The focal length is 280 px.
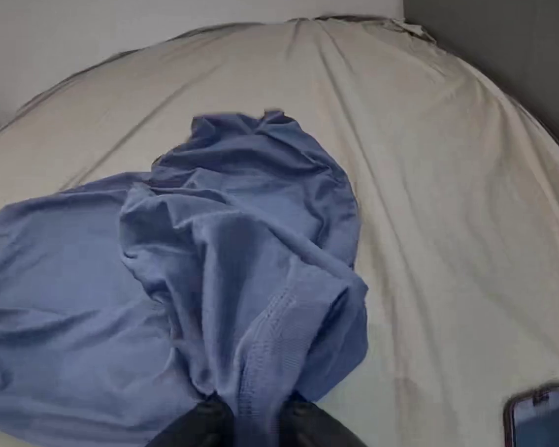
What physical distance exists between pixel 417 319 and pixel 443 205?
0.453 ft

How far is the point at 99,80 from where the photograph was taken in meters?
0.786

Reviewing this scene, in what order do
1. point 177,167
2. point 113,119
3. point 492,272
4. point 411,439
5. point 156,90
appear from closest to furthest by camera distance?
1. point 411,439
2. point 492,272
3. point 177,167
4. point 113,119
5. point 156,90

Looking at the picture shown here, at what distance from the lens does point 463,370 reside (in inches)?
6.52

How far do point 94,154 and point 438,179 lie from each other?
52.0 centimetres

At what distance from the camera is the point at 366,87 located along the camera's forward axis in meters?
0.460

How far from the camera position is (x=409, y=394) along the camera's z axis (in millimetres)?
161

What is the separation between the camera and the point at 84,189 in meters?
0.339

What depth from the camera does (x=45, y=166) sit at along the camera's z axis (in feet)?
1.452

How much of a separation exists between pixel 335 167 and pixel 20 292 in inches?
16.11

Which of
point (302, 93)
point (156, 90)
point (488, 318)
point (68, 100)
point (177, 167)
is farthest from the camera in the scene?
point (68, 100)

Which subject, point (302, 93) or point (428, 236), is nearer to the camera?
point (428, 236)

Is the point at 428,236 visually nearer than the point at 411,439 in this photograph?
No

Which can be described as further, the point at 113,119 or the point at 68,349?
the point at 113,119

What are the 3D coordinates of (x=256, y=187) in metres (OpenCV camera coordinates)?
(-0.023, -0.038, 0.289)

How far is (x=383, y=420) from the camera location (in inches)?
5.94

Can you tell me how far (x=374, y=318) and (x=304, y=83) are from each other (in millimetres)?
432

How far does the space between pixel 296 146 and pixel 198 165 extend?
0.115 meters

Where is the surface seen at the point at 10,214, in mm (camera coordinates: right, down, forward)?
(-448, -41, 329)

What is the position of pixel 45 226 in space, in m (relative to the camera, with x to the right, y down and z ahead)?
(-0.330, -0.013, 0.309)

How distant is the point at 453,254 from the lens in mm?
232

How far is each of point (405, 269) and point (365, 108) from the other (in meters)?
0.283

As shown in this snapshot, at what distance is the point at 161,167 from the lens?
1.073 ft
